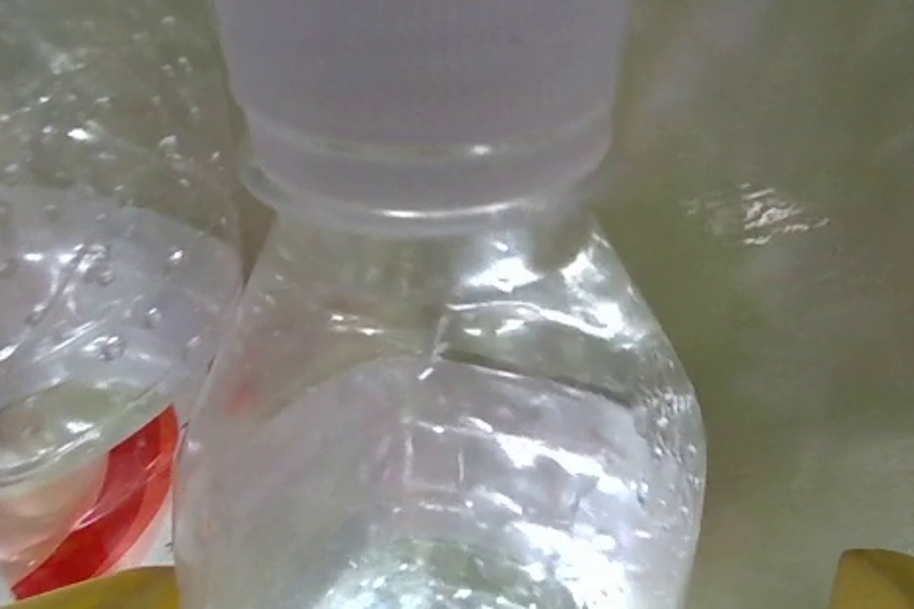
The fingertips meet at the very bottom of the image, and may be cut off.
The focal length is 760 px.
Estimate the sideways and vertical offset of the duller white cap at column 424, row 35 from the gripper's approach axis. 0.4 in left; 2.5 in up
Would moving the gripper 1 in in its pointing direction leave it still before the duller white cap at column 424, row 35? no
